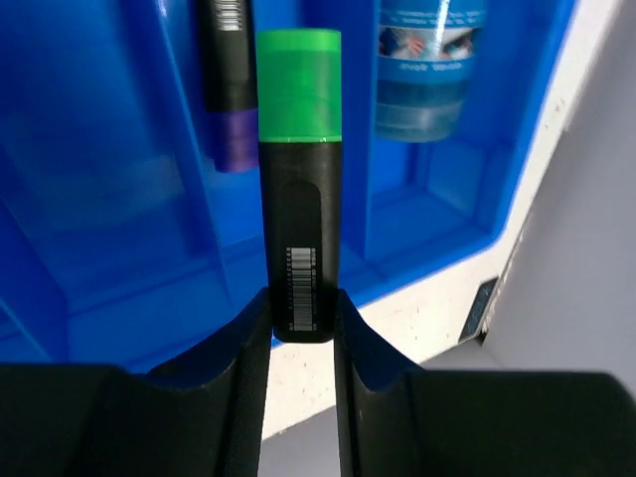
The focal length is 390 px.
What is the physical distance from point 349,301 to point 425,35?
0.400ft

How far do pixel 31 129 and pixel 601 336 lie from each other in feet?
1.741

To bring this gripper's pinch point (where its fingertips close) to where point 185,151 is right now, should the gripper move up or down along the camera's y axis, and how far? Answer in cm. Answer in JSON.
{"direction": "up", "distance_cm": 5.8}

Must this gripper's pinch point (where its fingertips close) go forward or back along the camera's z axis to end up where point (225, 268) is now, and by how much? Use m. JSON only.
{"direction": "forward", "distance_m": 0.048}

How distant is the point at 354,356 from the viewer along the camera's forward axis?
78 mm

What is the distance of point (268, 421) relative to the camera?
0.413m

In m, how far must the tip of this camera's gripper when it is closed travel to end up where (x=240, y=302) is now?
0.071

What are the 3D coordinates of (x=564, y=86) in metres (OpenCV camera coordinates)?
(0.214, -0.137, 0.334)

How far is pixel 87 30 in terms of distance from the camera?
15.5 centimetres

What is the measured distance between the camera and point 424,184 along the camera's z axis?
0.934 ft

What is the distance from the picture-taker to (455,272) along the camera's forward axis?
422 millimetres

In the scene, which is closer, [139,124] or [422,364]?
[422,364]

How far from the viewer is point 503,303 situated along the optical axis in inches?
21.18

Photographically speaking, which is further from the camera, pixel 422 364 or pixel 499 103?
pixel 499 103

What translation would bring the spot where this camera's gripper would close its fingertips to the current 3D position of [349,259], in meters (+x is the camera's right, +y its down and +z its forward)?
(0.025, -0.007, 0.083)

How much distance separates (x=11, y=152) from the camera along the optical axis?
0.166 m

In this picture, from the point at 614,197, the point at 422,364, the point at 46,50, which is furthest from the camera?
the point at 614,197

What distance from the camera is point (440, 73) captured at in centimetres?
17.6

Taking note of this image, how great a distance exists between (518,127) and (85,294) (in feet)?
0.833

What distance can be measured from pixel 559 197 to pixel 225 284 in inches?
15.35

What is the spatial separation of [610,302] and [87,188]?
48.4cm

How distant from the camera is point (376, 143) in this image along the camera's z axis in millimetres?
261

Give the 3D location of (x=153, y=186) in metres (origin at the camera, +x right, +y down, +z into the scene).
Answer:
(-0.087, -0.031, 0.204)

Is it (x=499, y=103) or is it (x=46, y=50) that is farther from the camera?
(x=499, y=103)

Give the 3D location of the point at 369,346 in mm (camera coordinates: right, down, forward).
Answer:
(11, 22, 85)

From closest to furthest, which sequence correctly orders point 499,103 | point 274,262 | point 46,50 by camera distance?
1. point 274,262
2. point 46,50
3. point 499,103

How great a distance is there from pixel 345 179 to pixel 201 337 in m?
0.114
